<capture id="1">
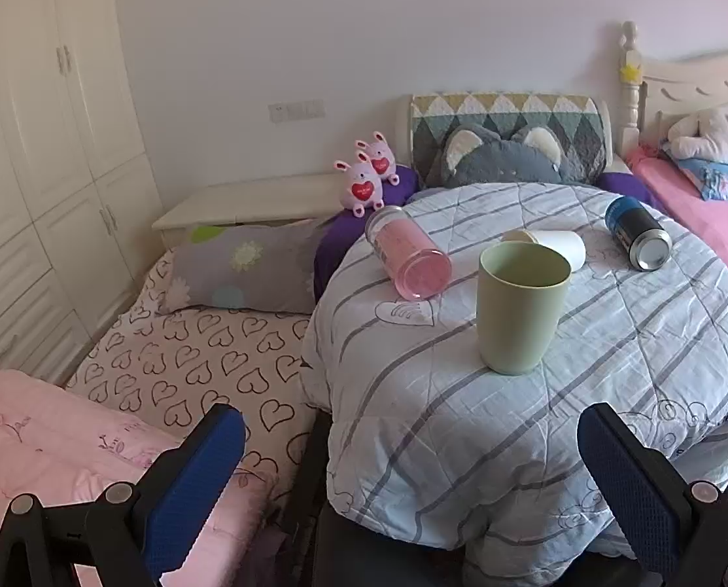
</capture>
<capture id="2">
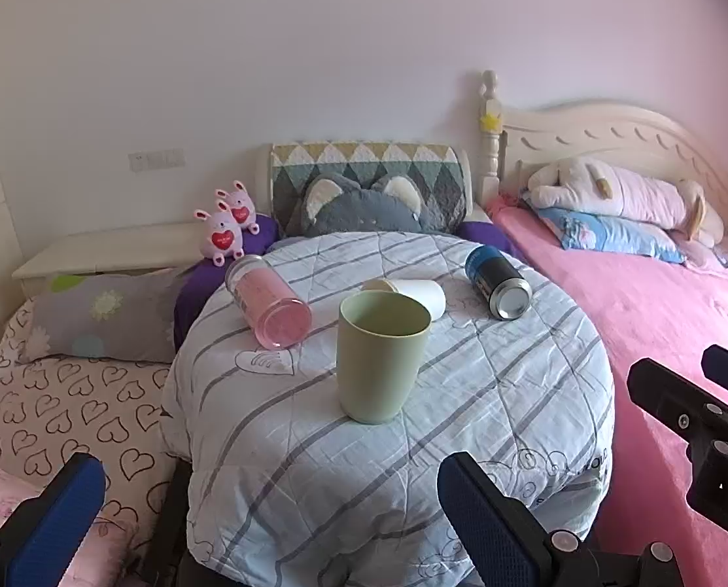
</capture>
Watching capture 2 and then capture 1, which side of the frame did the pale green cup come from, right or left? left
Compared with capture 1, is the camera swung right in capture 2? yes
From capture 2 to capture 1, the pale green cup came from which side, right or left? left
